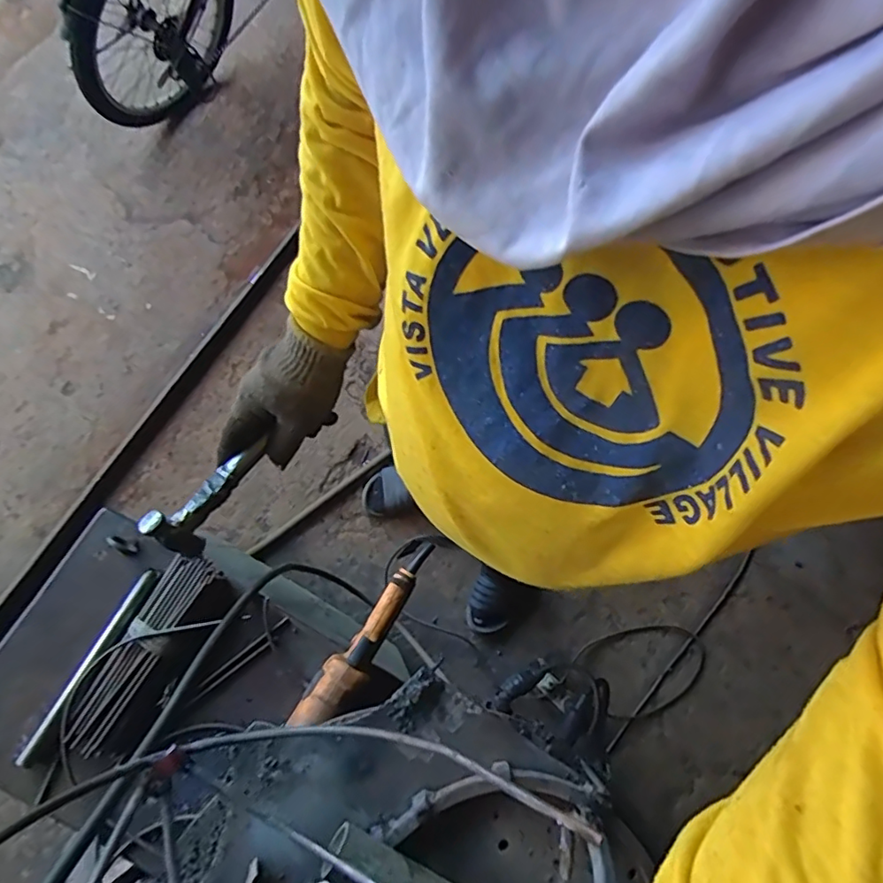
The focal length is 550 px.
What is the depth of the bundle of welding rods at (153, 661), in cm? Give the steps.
Edges: (207, 561), (80, 757)
True size ≈ 28.0 cm
Size in pixels = √((207 - 80)² + (757 - 561)²) = 234 px
Depth = focal length × true size / size in pixels = 550 × 28.0 / 234 = 65.8 cm
